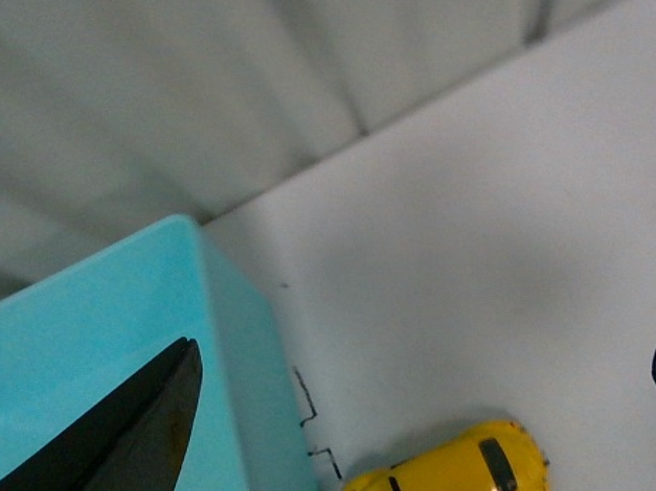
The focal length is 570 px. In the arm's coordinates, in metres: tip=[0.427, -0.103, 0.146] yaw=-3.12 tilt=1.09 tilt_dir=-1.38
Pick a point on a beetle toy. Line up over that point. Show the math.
Beetle toy: pixel (445, 487)
Spot straight below the gripper: (505, 477)
Offset right in the image ~ -0.027 m
Offset up in the image ~ -0.004 m
Image right, in the arm's axes = (cos(yaw), sin(yaw)) = (cos(-3.12), sin(-3.12)) = (-1.000, -0.022)
Image up, in the arm's axes = (-sin(yaw), cos(yaw)) = (0.022, -1.000)
Move = offset right * image right + offset up * image up = -0.027 * (-1.000, -0.022) + (-0.004) * (0.022, -1.000) = (0.027, 0.005) m
Goal = tip + move = (0.427, -0.103) + (0.027, 0.005) = (0.454, -0.098) m
Length of the move = sqrt(0.027**2 + 0.005**2) = 0.027 m
Already lined up (within 0.02 m)? 0.027 >= 0.02, so no
